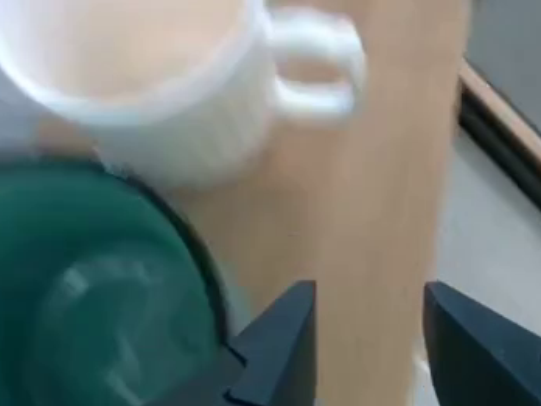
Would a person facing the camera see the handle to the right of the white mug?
No
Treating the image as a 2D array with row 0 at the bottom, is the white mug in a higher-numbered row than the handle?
No
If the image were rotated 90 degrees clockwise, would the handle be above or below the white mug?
Below
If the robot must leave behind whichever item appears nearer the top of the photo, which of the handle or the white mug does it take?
The white mug
